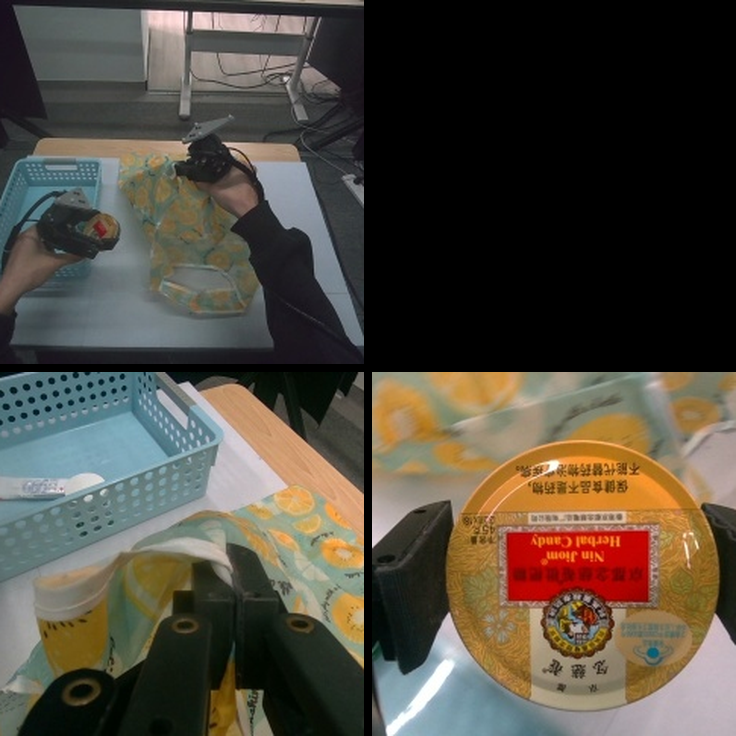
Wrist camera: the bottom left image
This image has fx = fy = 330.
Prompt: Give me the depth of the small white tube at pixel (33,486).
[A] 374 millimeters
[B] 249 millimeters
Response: [A]

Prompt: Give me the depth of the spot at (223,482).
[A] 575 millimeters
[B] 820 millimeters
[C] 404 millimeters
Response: [C]

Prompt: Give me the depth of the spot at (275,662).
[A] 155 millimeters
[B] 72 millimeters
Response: [B]

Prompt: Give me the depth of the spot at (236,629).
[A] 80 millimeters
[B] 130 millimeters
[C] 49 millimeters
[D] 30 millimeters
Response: [A]

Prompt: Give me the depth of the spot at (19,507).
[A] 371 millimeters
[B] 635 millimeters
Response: [A]

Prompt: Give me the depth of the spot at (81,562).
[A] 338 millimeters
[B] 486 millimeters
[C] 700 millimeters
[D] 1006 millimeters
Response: [A]

